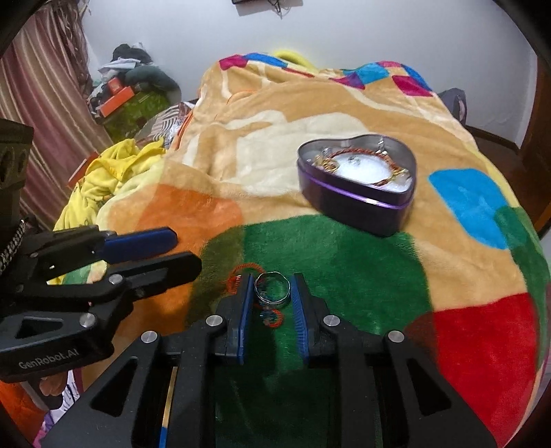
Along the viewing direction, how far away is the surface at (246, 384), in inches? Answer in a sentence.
The range from the camera to the surface at (246, 384) is 3.6 inches.

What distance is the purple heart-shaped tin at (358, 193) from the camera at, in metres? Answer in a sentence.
The estimated depth of the purple heart-shaped tin at (358, 193) from the camera is 0.122 metres.

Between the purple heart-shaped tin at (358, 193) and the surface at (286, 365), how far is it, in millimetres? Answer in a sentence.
A straight line from the surface at (286, 365) to the purple heart-shaped tin at (358, 193) would be 108 millimetres long.

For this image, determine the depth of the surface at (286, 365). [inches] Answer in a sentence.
The surface at (286, 365) has a depth from the camera of 3.8 inches.

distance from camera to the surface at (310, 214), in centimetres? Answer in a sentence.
The z-distance from the camera to the surface at (310, 214) is 15.9 centimetres.

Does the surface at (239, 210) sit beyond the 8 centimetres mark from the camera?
Yes.

